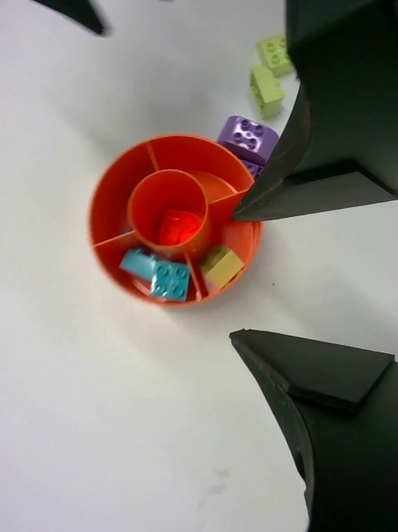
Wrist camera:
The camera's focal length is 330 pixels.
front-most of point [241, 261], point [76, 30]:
point [241, 261]
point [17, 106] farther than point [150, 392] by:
63 millimeters
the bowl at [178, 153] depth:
305 millimeters
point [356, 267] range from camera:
343 millimeters
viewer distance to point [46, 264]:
377 millimeters
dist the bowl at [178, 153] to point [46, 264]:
203 millimeters
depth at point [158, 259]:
300 millimeters
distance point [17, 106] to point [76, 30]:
125 millimeters
